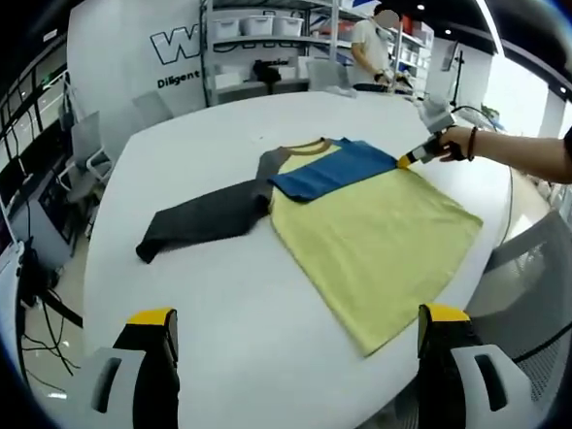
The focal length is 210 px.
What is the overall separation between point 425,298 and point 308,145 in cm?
42.6

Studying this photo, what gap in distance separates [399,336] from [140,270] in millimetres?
354

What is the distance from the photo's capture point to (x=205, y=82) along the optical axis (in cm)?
203.5

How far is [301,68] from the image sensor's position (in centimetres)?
203.3

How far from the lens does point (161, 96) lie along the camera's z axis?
1823 millimetres

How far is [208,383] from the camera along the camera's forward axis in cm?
14.5

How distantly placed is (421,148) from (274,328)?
0.412 meters

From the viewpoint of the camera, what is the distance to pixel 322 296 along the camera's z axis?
0.220m

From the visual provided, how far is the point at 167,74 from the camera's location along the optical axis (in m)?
1.702

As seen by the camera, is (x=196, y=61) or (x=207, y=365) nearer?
(x=207, y=365)

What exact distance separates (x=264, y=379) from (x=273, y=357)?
27 millimetres

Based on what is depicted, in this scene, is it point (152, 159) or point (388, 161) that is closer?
point (388, 161)

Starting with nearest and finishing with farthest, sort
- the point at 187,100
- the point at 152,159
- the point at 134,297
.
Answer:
the point at 134,297, the point at 152,159, the point at 187,100

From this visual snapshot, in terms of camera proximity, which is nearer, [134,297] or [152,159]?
[134,297]

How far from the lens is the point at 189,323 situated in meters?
0.194

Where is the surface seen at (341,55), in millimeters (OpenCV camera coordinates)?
(842, -2572, 2509)

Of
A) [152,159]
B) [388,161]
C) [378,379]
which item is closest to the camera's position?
[378,379]

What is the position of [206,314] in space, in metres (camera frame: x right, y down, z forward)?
(-0.093, 0.114, 0.204)

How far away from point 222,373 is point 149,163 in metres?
0.564

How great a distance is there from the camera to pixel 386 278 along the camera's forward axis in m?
0.229

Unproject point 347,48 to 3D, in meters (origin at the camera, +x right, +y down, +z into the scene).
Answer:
(0.938, -2.723, 2.429)

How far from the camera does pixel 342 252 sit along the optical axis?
0.861 feet

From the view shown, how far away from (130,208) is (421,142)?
867 millimetres
